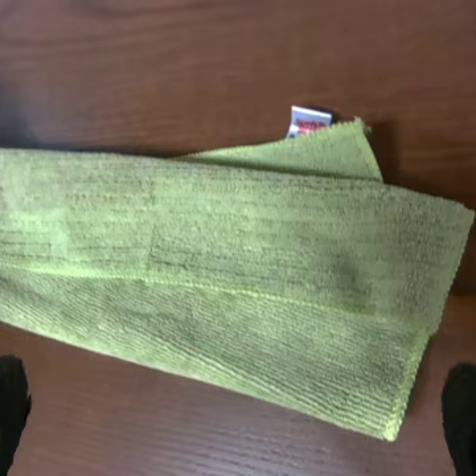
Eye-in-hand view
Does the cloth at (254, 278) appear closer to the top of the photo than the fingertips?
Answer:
Yes.
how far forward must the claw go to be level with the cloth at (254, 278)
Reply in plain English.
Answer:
The gripper's remaining advance to be level with the cloth at (254, 278) is 10.6 cm.
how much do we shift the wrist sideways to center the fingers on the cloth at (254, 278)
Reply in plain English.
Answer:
To be in line with the cloth at (254, 278), the fingertips should slide 1.0 cm to the right.
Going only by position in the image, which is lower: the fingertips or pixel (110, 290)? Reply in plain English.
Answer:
In the image, the fingertips appear lower than pixel (110, 290).
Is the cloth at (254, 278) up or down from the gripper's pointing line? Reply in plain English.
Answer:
To aim directly at the cloth at (254, 278), the end effector must shift, in its own frame, down.
